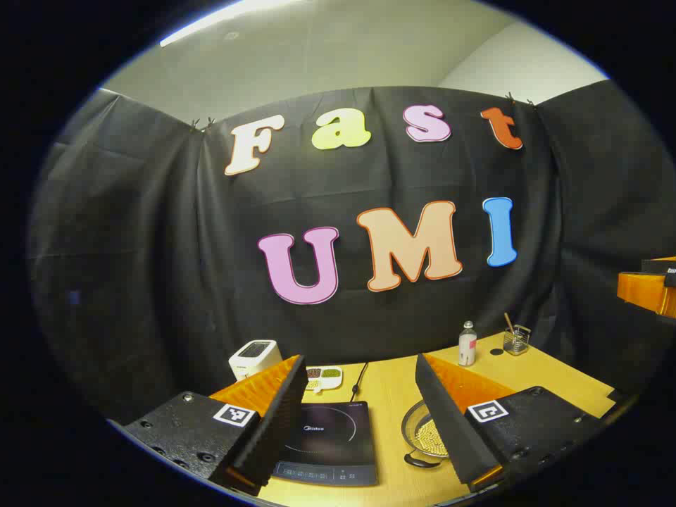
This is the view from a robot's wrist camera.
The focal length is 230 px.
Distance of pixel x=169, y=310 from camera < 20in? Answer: No.
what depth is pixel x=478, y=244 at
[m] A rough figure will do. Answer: Approximately 0.70m.
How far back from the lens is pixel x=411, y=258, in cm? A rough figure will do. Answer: It's about 70cm away.
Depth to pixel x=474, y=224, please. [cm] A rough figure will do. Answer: 69cm or so.
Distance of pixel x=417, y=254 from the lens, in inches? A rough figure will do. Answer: That's 28in.
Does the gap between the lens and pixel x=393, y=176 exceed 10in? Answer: Yes.
